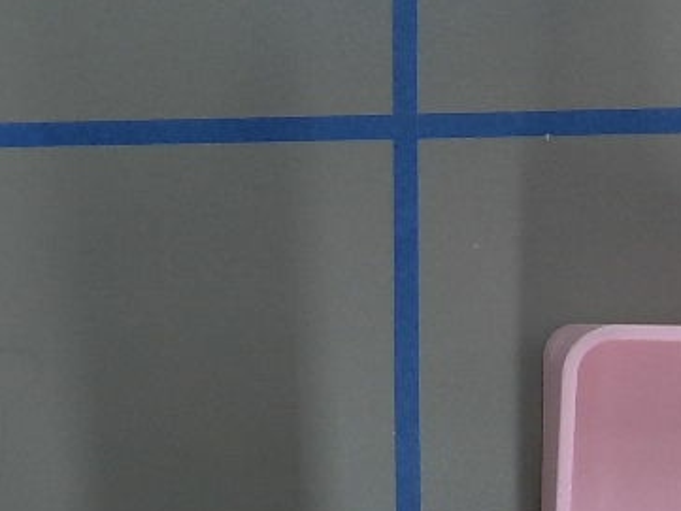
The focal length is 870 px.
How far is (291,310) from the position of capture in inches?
14.09

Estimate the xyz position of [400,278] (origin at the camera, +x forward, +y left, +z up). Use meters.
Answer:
(0.353, -0.025, -0.009)

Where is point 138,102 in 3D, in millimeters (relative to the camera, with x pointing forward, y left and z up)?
(362, 83, 63)

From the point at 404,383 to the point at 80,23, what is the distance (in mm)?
199

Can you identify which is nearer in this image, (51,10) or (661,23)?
(661,23)

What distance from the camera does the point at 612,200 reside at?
34.5 centimetres

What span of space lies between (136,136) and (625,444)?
0.23m

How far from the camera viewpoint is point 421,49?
35.1 cm

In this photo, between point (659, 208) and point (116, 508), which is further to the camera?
point (116, 508)

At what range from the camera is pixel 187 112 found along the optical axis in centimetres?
36.0

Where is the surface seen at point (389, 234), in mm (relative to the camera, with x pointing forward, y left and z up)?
(353, -20, 8)

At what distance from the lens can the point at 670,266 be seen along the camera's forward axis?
343 mm

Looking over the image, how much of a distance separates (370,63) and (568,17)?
0.08 meters

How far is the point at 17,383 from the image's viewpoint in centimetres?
36.9

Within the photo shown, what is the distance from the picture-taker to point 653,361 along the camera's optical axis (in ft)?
1.12

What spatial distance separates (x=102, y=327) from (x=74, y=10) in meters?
0.13

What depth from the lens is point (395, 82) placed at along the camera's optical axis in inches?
13.86

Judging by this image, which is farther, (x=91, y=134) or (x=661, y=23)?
(x=91, y=134)

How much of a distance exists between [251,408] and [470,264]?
107 mm

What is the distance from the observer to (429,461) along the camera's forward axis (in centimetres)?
35.3

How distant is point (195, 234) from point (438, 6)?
0.14 metres
